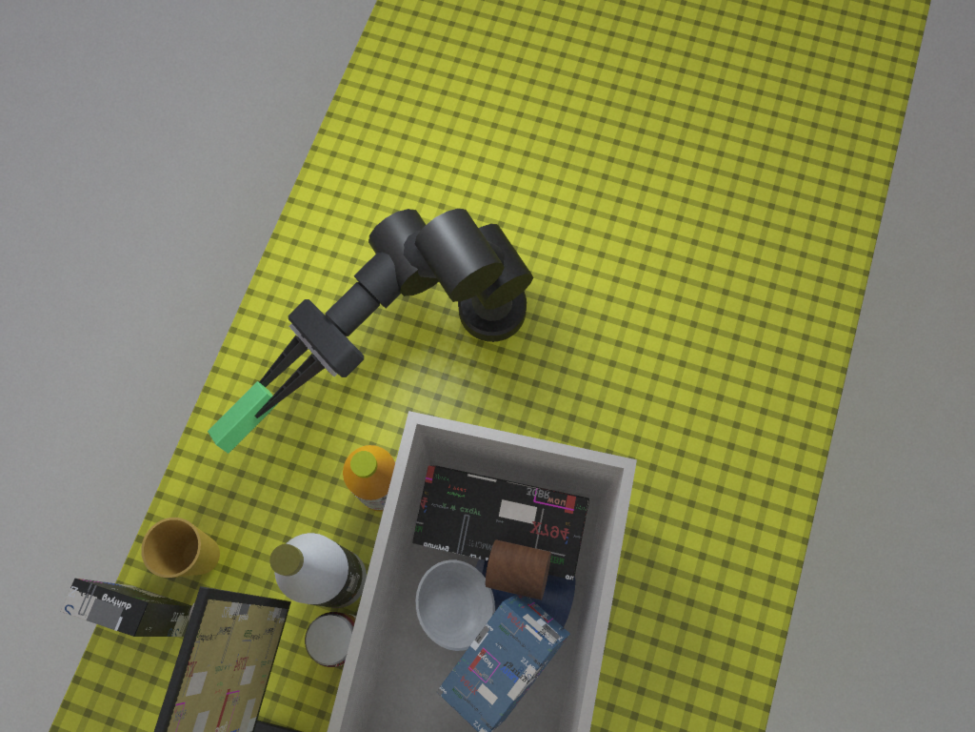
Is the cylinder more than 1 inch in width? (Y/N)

Y

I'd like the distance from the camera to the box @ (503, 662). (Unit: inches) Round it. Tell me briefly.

Maybe 37 inches.

